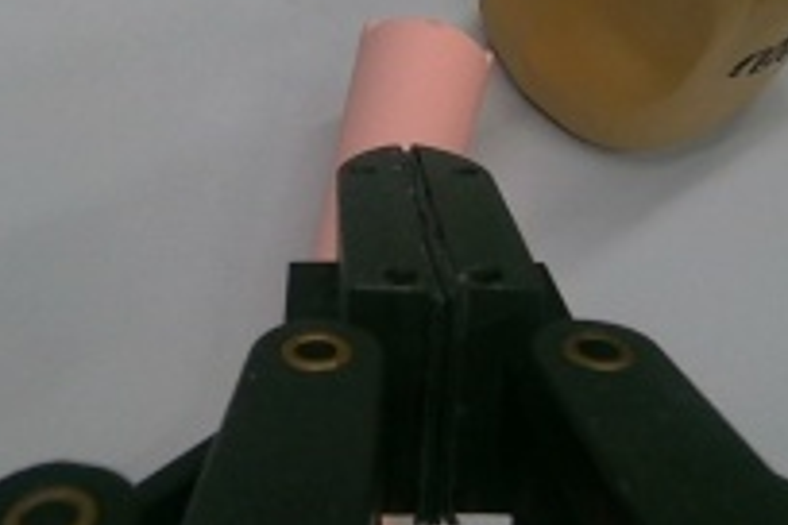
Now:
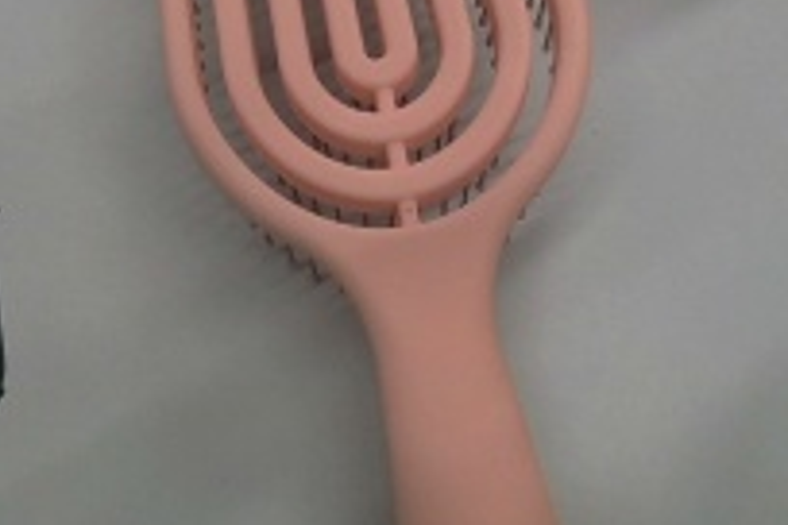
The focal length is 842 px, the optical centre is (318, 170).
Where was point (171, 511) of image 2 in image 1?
out of view
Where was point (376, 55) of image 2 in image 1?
moved
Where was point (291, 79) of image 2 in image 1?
moved
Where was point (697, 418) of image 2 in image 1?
out of view
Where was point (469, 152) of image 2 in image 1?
moved
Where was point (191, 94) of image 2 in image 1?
moved
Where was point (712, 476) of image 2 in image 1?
out of view
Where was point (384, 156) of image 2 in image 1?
moved
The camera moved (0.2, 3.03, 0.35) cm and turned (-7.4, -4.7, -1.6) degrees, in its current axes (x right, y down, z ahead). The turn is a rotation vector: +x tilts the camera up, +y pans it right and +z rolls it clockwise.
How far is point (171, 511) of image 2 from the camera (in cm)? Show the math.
Match in image 1: out of view, so can't triangulate
Depth by eye ≈ 14.3 cm
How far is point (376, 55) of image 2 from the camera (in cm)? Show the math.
Match in image 1: it moved, so can't triangulate
Depth by eye ≈ 14.6 cm
